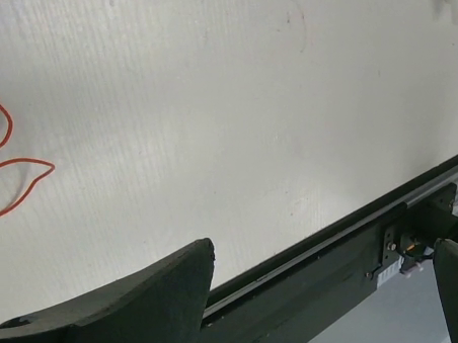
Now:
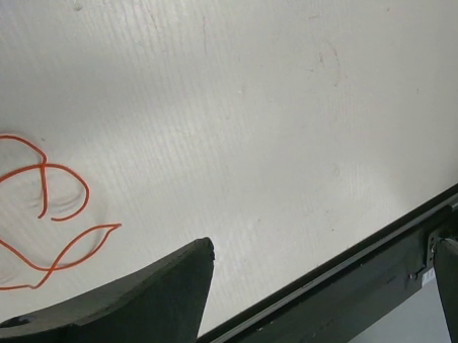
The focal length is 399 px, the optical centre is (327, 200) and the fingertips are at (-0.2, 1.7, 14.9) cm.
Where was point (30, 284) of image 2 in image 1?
out of view
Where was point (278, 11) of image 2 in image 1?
out of view
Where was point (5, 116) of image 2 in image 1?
out of view
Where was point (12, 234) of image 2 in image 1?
out of view
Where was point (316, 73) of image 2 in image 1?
[283, 34]
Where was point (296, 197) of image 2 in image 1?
[255, 172]
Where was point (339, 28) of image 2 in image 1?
out of view
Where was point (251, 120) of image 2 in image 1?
[212, 74]
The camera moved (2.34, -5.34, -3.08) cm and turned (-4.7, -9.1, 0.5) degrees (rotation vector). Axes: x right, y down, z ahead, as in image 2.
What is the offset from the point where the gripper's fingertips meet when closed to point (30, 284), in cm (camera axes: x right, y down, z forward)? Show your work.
Match in image 1: out of view, so can't triangulate
Depth by eye ≈ 27.9 cm
Right of the camera ≈ -21.0 cm
Down from the camera ≈ 6.0 cm
Offset = (right, down, depth) - fingertips = (-21.0, 6.0, 27.9) - (-0.2, 1.7, 14.9) = (-20.8, 4.3, 13.0) cm
Would the fingertips close on that exact spot? no
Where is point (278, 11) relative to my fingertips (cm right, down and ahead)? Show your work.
Match in image 1: out of view, so can't triangulate
Depth by eye ≈ 30.5 cm
Right of the camera ≈ -3.8 cm
Down from the camera ≈ -14.6 cm
Offset = (right, down, depth) - fingertips = (-3.8, -14.6, 30.5) - (-0.2, 1.7, 14.9) = (-3.6, -16.3, 15.6) cm
Would the fingertips close on that exact spot? no
